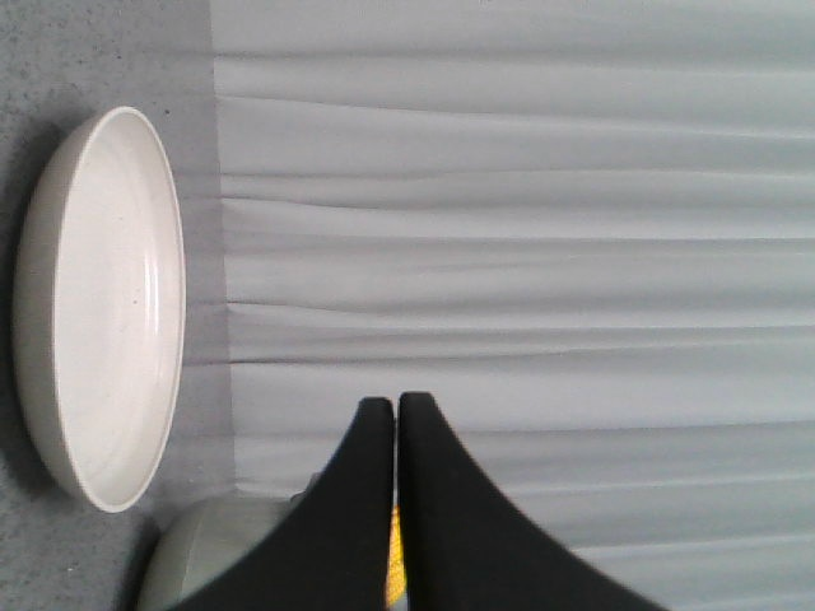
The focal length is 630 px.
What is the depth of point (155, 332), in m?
0.407
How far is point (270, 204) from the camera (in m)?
0.740
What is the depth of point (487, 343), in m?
0.849
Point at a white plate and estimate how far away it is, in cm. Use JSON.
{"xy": [97, 331], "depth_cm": 35.2}
